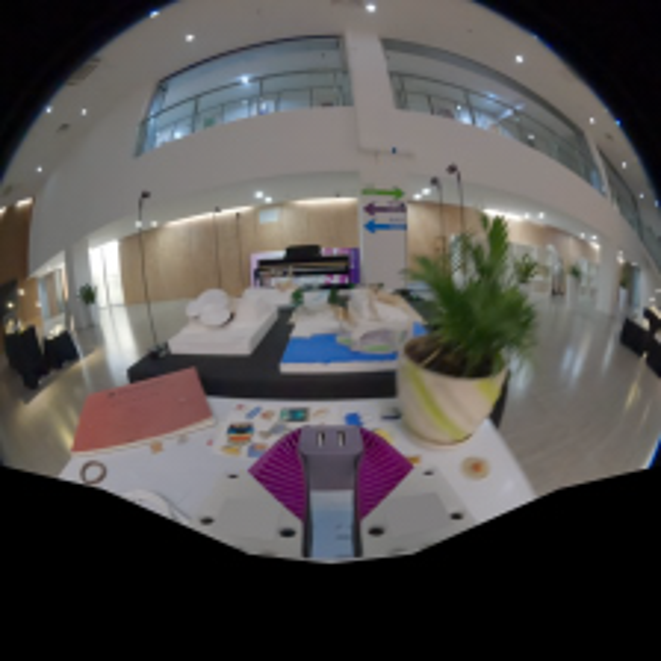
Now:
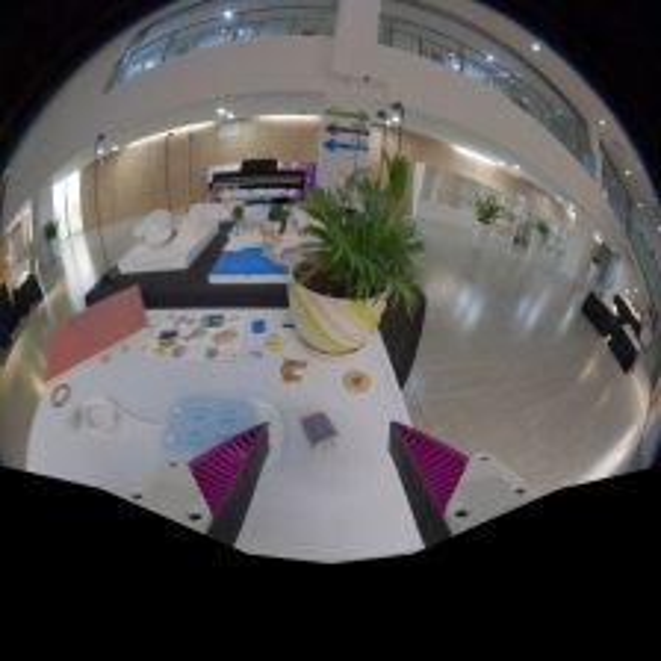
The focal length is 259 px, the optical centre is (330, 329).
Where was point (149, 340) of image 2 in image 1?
[215, 434]
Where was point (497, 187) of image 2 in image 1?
[527, 242]
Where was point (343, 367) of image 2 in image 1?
[459, 455]
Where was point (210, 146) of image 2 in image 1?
[252, 232]
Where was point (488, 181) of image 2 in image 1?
[518, 238]
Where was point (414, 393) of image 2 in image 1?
hidden
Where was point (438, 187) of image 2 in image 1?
hidden
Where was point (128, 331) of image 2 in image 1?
[186, 419]
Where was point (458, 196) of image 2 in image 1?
hidden
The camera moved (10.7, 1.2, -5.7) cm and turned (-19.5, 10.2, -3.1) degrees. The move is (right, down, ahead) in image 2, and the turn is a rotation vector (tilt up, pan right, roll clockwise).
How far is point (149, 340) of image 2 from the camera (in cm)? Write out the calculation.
In image 1: (215, 434)
Lens distortion: too large to triangulate
Depth ≈ 47.1 cm
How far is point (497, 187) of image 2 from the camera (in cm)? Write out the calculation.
In image 1: (527, 242)
Lens distortion: too large to triangulate
Depth ≈ 467.0 cm
